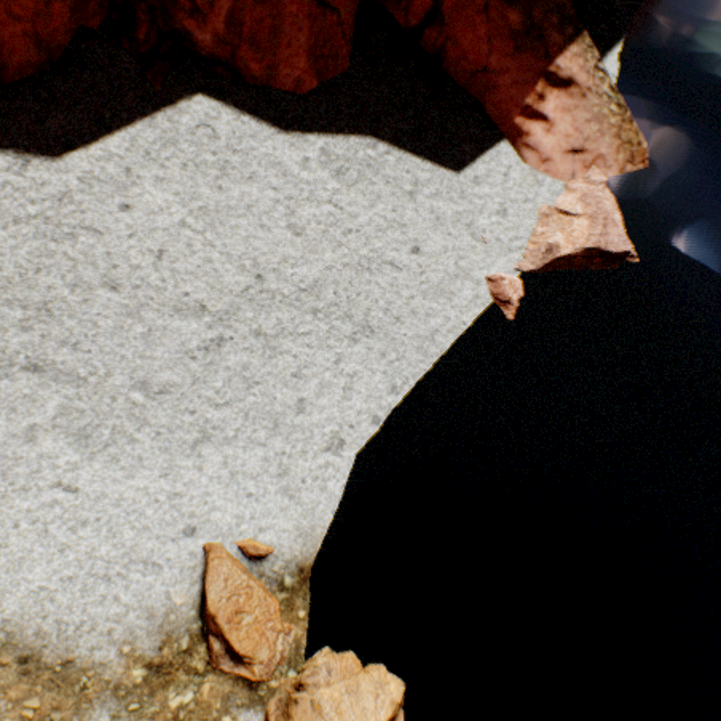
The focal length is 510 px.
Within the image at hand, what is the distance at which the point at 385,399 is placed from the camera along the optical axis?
8.55m

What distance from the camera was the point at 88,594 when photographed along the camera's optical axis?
6193 millimetres

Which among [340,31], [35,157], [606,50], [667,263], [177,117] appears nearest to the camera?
[35,157]

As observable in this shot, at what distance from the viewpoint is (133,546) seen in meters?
6.51

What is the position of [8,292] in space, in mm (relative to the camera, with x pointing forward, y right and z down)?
(6729, -4905, -956)

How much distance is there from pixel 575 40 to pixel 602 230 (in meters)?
4.76

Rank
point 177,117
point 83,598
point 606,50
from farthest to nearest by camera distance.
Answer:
point 606,50 → point 177,117 → point 83,598

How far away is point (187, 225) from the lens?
7.70 metres

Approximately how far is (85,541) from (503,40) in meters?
12.0

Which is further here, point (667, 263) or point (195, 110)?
point (667, 263)

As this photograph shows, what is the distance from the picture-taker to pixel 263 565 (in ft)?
23.3

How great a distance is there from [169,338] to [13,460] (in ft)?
8.11

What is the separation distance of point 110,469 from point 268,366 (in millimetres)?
2599

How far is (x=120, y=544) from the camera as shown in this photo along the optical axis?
647cm

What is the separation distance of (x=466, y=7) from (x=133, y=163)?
7.79 meters

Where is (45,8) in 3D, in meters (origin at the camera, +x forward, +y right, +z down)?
(6.99, -4.77, -5.33)

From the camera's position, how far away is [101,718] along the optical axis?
5864 millimetres

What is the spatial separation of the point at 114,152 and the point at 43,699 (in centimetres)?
718

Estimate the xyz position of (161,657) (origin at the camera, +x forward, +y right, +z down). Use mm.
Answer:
(6278, -2400, 3527)

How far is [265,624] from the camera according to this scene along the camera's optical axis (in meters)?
6.75

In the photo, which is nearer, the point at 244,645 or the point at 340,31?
the point at 244,645

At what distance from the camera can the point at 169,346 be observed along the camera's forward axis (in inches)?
289

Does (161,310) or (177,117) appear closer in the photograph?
(161,310)
